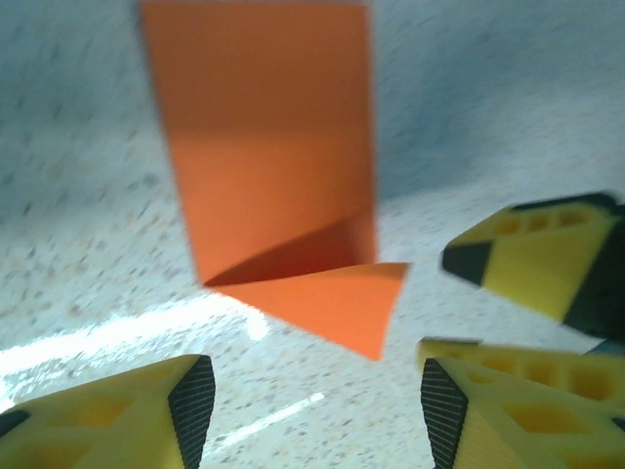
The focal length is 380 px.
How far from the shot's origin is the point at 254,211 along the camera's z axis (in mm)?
161

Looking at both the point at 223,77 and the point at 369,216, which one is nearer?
the point at 223,77

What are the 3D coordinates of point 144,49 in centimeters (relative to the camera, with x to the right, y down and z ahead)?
(-5.5, -6.0, 12.3)

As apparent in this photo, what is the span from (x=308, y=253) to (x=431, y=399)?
102 mm

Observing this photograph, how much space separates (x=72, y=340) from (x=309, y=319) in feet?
0.334

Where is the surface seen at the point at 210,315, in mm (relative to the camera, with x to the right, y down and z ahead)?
(-43, 34, 161)

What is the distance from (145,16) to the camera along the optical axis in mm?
121

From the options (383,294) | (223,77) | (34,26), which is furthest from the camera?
(383,294)

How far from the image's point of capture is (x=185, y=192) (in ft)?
0.466

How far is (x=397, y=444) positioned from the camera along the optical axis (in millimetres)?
274

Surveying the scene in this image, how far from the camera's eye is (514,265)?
162mm

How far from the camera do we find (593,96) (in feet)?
1.009

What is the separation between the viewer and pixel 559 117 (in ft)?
0.938

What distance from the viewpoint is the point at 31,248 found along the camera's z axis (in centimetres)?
12.0

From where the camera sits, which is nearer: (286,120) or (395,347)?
(286,120)

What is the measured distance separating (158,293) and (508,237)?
0.143m

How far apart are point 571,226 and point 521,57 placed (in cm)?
14.7
